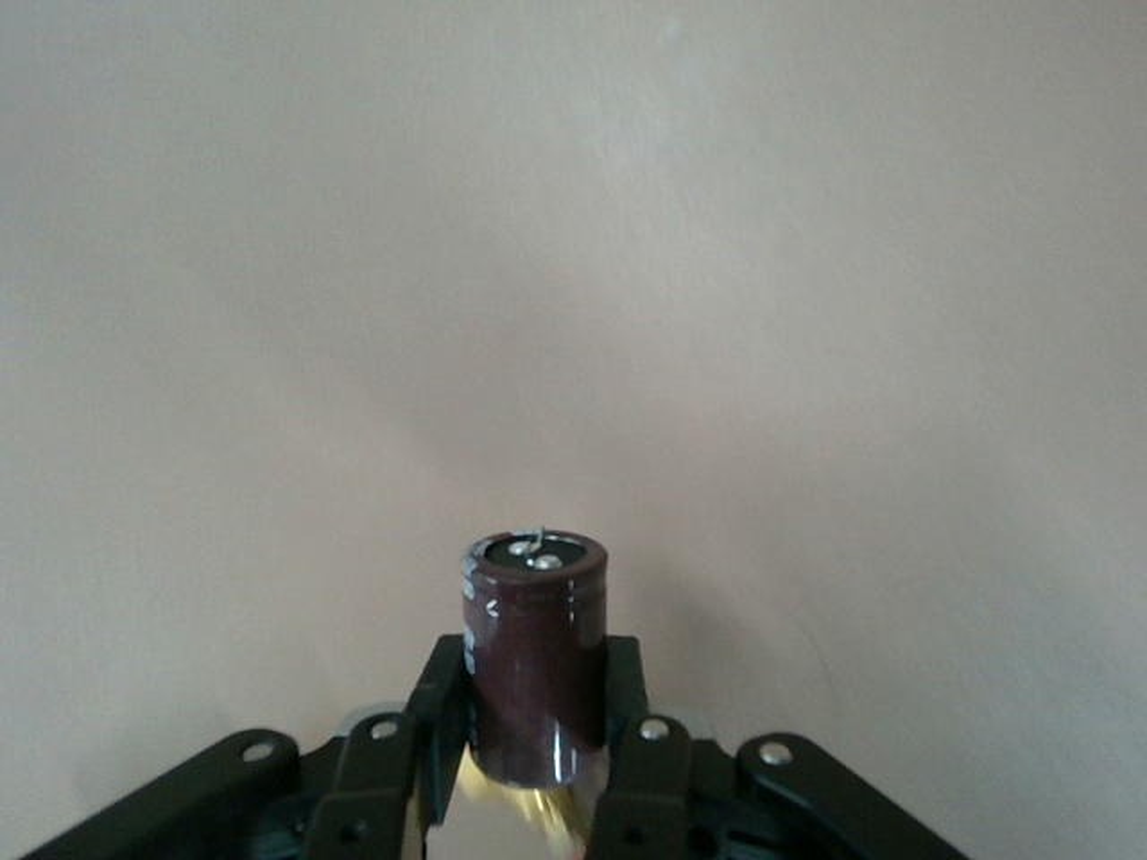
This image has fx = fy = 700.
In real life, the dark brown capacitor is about five centimetres long.
